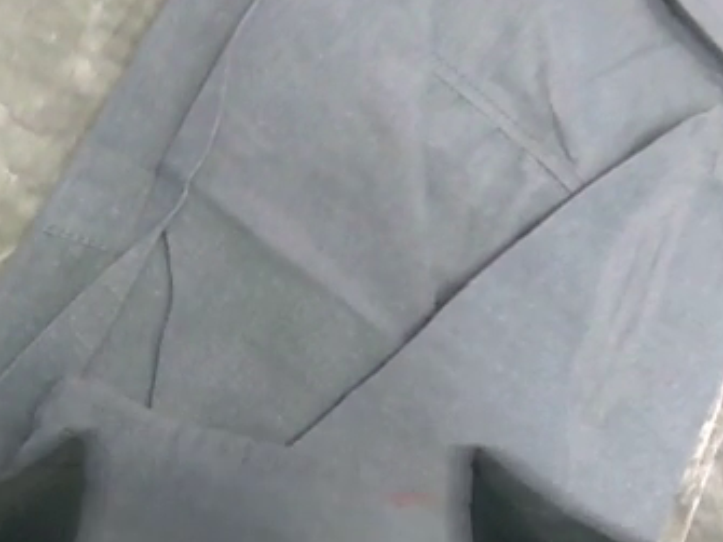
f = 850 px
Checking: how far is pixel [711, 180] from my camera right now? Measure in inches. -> Its depth is about 14.4 in.
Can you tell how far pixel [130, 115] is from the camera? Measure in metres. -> About 0.232 m from the camera.
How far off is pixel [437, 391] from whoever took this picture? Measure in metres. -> 0.286 m or so.
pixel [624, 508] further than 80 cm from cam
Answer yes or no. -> No
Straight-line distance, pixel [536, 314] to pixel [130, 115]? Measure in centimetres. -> Approximately 16.0 cm.
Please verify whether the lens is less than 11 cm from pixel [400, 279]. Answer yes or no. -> No
